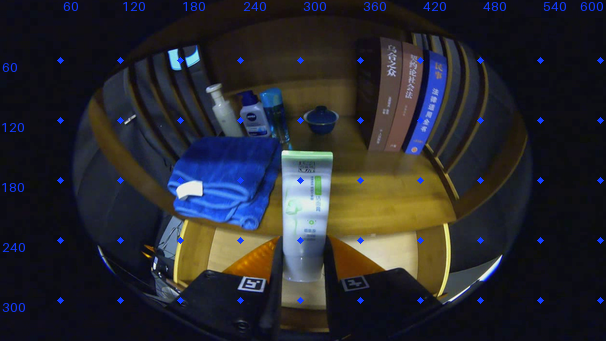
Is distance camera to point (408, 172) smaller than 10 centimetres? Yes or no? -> no
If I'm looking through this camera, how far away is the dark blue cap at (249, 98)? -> 28.6 centimetres
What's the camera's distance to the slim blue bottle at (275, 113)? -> 27.7 centimetres
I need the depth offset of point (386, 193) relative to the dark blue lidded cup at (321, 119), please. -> -8.1 centimetres
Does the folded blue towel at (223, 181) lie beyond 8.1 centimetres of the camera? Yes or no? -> yes
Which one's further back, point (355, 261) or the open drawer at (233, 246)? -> the open drawer at (233, 246)
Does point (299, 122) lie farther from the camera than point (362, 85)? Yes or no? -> yes
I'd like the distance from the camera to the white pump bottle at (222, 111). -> 29.0 centimetres
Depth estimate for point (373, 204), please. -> 21.5 centimetres
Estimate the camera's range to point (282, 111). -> 28.4 centimetres
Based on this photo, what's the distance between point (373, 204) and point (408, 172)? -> 10.7 centimetres
